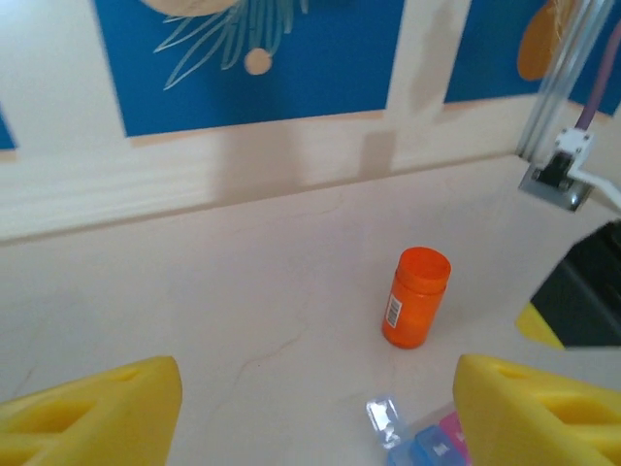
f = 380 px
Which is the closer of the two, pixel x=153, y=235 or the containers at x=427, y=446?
containers at x=427, y=446
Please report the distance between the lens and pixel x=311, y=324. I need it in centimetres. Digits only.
44.5
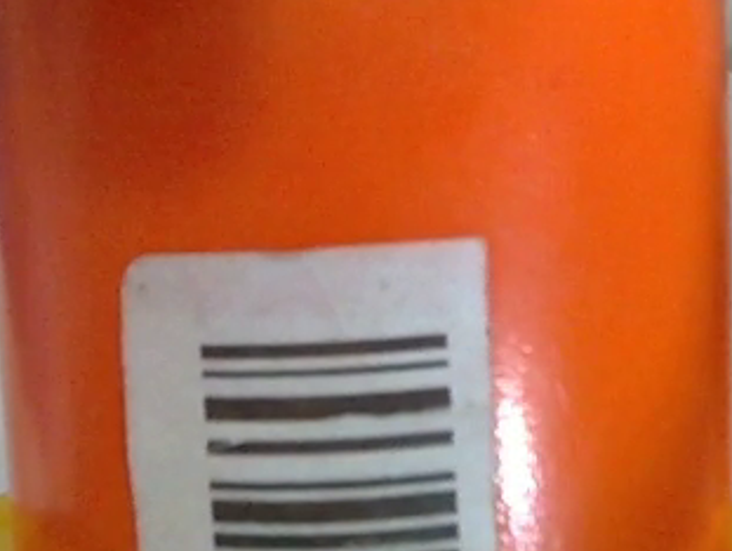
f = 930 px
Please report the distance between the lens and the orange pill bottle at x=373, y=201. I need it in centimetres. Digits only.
5.1
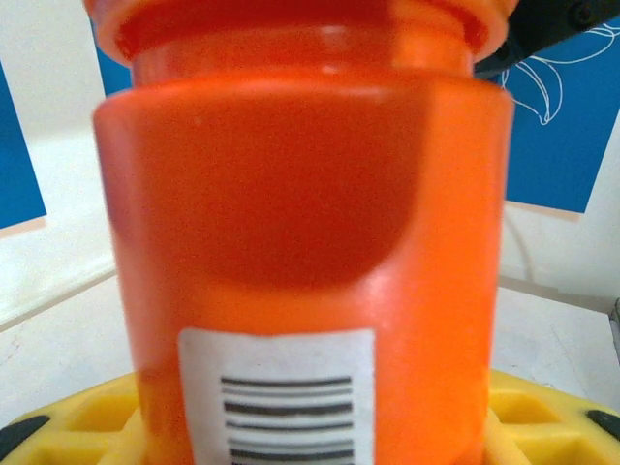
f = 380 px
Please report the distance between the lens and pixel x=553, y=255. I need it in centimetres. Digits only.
60.8
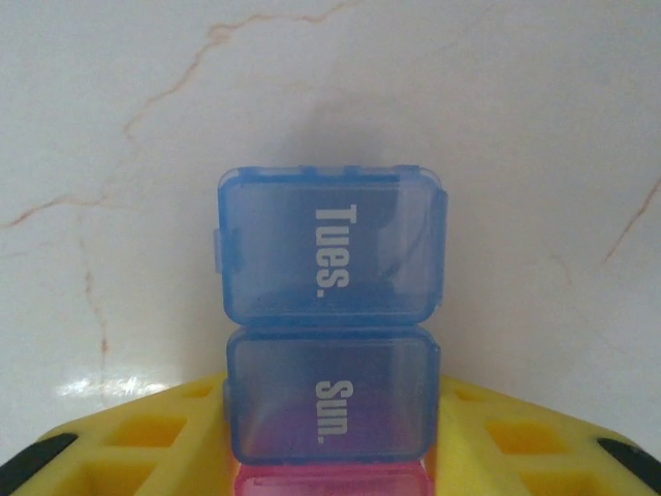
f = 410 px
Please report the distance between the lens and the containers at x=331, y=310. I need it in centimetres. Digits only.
7.6
